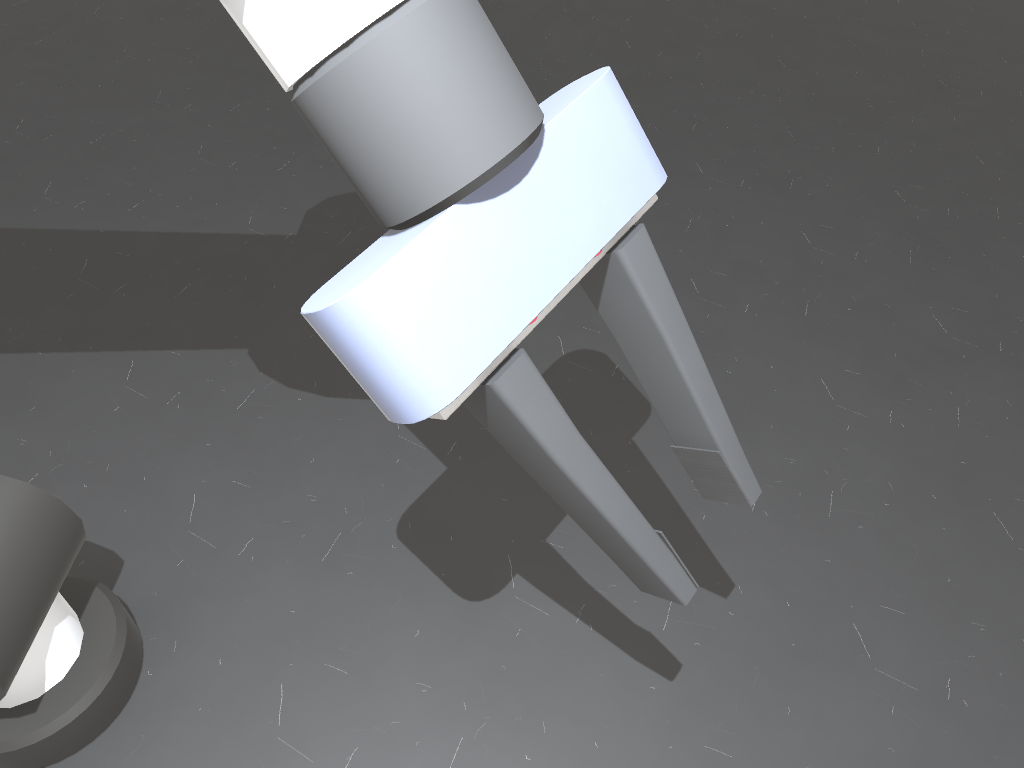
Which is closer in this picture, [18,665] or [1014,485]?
[18,665]

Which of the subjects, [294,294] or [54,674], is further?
[294,294]

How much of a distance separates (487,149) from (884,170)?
2.662 ft

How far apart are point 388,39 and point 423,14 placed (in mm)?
11

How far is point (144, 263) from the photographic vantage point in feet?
2.236

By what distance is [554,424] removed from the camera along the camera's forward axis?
0.230 m

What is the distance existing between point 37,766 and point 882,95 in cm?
112.1

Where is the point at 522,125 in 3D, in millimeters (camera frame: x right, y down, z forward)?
(3, -70, 202)

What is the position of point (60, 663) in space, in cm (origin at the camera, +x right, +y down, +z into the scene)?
(-23.0, 14.2, 38.1)

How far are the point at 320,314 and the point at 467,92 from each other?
0.224 ft

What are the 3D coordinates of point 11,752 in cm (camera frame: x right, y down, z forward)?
(-24.4, 18.0, 36.5)

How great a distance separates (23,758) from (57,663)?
0.047 metres

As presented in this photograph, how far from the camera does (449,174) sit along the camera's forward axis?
0.196 meters

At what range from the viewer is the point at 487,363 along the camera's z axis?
210 mm

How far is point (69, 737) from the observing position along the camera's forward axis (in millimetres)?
380

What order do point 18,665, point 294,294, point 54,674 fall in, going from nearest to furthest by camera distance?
point 18,665 → point 54,674 → point 294,294

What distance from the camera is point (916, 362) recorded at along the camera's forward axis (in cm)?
63.3

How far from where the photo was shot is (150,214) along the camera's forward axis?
735mm

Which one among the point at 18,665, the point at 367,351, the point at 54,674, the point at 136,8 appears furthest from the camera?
the point at 136,8

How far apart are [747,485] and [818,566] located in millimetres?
246

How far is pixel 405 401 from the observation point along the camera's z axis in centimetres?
20.4

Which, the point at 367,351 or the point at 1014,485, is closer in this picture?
the point at 367,351

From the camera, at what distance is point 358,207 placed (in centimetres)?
75.9
